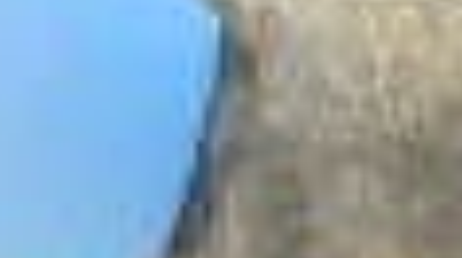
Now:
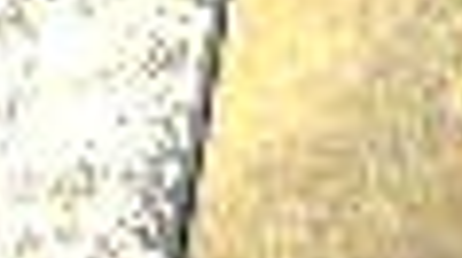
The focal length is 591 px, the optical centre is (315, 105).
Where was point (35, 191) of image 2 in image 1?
out of view
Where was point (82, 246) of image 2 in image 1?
out of view
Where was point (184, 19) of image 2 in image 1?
out of view
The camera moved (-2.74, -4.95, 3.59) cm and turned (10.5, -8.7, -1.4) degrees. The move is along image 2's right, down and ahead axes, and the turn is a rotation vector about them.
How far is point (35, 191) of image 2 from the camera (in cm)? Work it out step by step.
In image 1: out of view, so can't triangulate
Depth ≈ 18.5 cm
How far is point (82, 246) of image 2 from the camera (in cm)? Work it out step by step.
In image 1: out of view, so can't triangulate
Depth ≈ 15.8 cm
